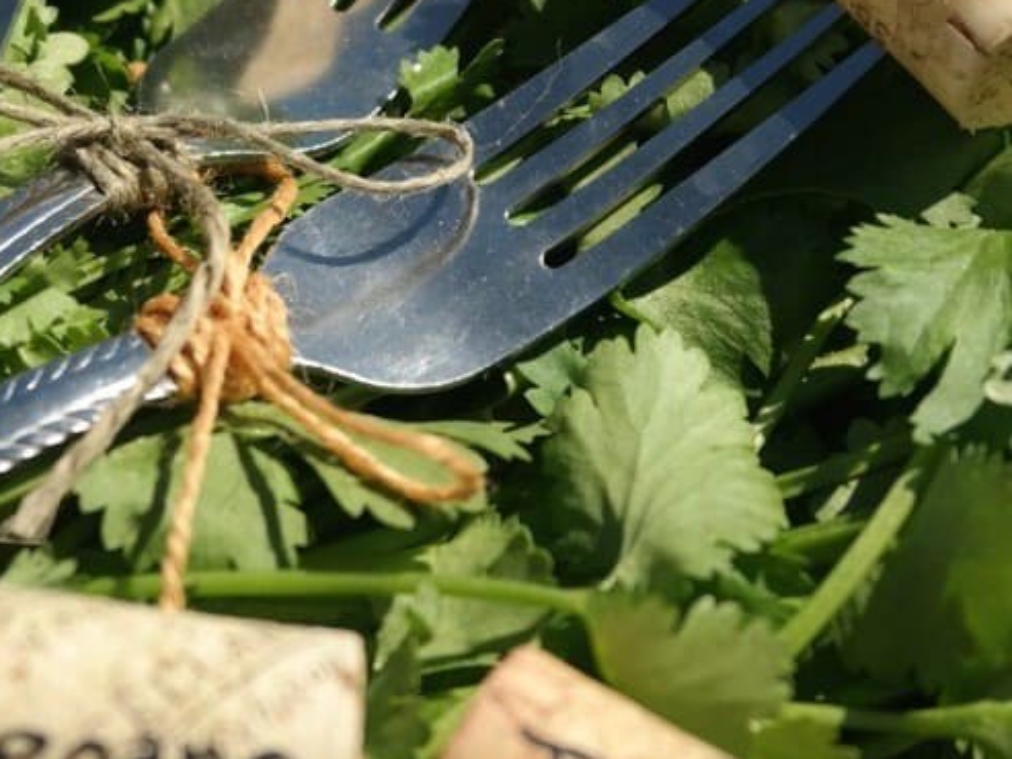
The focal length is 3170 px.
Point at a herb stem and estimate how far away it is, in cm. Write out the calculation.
Pixel: (347, 587)
Endpoints: (85, 583), (586, 595)
Span in pixels = √((586 − 85)² + (595 − 583)²) = 501 px
True span ≈ 3.9 cm
Depth = focal length × true span ÷ span in pixels = 3170 × 3.9 ÷ 501 = 24.7 cm
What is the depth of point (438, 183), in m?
0.266
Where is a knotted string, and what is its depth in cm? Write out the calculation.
Pixel: (263, 372)
Endpoints: (148, 220), (415, 503)
Span in pixels = √((415 − 148)² + (503 − 220)²) = 389 px
True span ≈ 3.1 cm
Depth = focal length × true span ÷ span in pixels = 3170 × 3.1 ÷ 389 = 25.3 cm
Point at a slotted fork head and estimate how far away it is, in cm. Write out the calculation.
Pixel: (549, 197)
Endpoints: (302, 357), (832, 7)
Span in pixels = √((832 − 302)² + (357 − 7)²) = 635 px
True span ≈ 5.4 cm
Depth = focal length × true span ÷ span in pixels = 3170 × 5.4 ÷ 635 = 27.0 cm
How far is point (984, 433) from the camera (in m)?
0.260
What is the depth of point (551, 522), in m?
0.258
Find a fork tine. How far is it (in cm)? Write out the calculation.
Pixel: (686, 200)
Endpoints: (534, 323), (879, 48)
Span in pixels = √((879 − 534)² + (323 − 48)²) = 441 px
True span ≈ 3.8 cm
Depth = focal length × true span ÷ span in pixels = 3170 × 3.8 ÷ 441 = 27.3 cm
